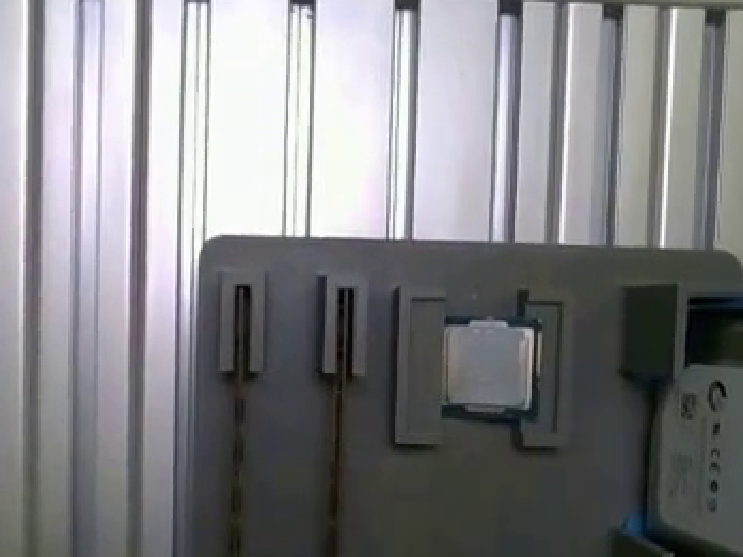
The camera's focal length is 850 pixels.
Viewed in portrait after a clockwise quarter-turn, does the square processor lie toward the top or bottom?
Bottom.
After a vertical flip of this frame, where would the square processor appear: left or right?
Right.
